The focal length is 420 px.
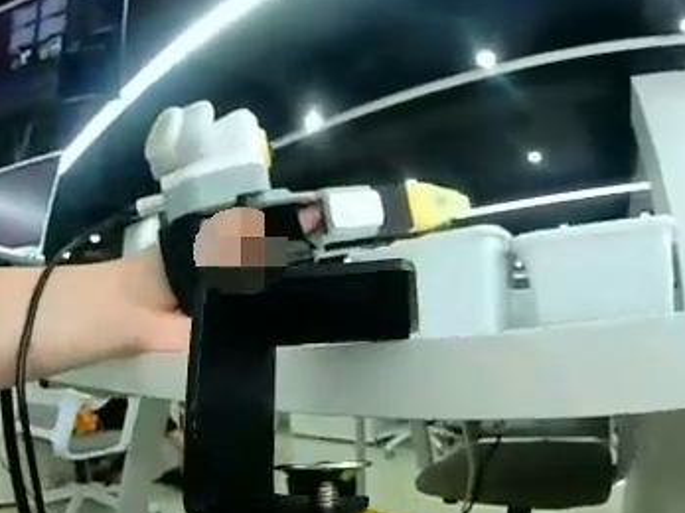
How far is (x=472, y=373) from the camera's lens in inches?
4.28

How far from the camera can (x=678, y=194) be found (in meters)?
2.175

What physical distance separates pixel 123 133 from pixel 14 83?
3.497m

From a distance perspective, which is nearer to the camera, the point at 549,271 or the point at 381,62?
the point at 549,271

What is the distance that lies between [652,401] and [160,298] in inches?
8.90

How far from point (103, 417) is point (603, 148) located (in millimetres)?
4934

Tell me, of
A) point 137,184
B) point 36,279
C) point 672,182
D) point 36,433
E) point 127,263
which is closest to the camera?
point 36,279

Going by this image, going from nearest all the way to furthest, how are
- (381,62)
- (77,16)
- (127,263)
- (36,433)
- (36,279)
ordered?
(36,279) < (127,263) < (77,16) < (36,433) < (381,62)

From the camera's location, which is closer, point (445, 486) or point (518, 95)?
point (445, 486)

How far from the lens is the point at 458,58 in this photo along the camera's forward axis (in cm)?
299.5

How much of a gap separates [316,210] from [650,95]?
132.46 inches

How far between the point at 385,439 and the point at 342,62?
302.7 cm

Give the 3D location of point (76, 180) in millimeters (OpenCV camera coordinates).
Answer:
(-3202, -1018, 4267)

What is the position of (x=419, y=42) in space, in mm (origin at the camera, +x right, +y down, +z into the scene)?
(587, -1657, 2866)

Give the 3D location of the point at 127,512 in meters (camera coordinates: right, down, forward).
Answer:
(-0.388, 0.446, 0.567)

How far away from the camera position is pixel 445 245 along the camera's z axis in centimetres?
102.5

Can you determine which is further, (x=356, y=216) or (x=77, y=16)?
(x=77, y=16)

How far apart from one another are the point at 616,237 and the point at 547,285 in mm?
202

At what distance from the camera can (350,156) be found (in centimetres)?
455.5

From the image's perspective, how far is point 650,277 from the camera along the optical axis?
74.3cm

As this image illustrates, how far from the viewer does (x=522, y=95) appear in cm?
336.1

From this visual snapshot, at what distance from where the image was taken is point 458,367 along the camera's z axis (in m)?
0.111

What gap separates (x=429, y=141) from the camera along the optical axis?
4204 mm
